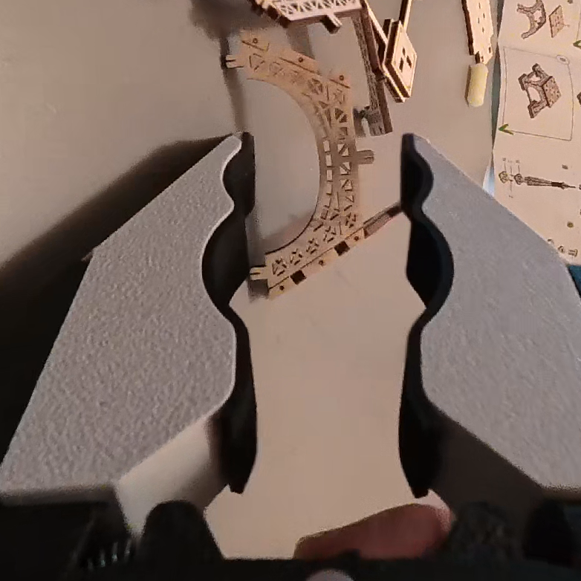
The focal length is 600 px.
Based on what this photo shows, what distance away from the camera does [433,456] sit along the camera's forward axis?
0.249 feet

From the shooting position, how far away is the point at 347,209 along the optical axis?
146mm

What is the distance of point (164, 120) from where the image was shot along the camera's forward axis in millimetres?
129

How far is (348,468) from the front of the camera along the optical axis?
0.21 metres

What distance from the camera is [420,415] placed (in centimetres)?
7.4

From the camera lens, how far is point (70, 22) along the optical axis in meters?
0.11

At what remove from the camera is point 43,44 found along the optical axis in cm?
10.3
